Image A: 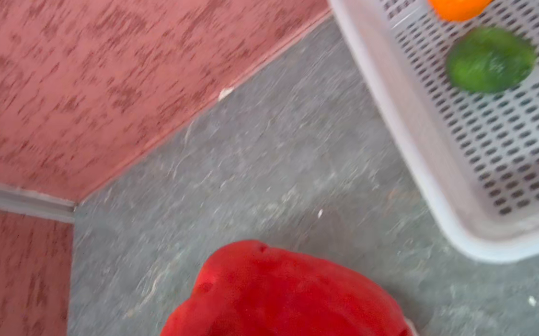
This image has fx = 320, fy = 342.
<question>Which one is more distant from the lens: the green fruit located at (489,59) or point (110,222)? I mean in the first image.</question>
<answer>Point (110,222)</answer>
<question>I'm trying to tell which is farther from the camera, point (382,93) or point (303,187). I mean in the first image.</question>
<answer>Point (303,187)</answer>
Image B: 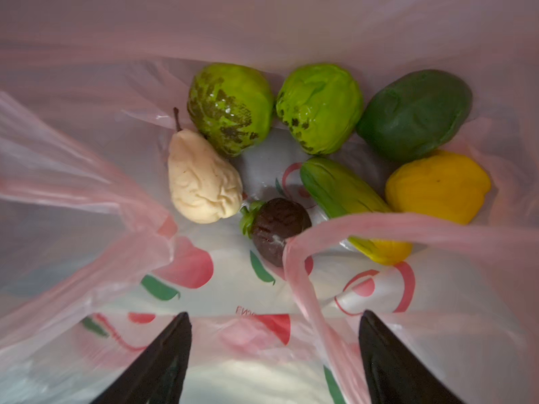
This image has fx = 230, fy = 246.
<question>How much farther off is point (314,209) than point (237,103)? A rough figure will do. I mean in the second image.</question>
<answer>About 57mm</answer>
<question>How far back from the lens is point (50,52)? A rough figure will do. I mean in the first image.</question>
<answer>About 512mm</answer>
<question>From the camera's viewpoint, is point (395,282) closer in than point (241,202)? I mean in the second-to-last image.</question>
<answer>Yes</answer>
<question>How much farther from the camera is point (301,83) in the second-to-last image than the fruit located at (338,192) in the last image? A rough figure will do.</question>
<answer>323mm</answer>
